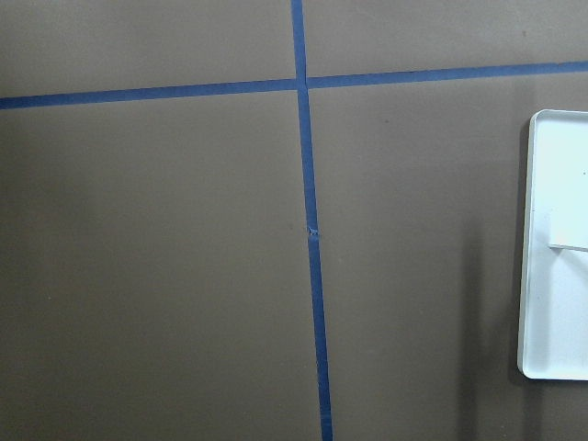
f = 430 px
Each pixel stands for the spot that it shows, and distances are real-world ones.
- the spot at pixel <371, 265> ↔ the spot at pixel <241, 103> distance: 7.3 inches
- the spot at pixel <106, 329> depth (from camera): 14.9 inches
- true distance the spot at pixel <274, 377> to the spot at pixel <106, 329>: 6.1 inches
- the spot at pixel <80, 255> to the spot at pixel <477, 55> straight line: 15.7 inches
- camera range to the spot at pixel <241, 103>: 15.0 inches
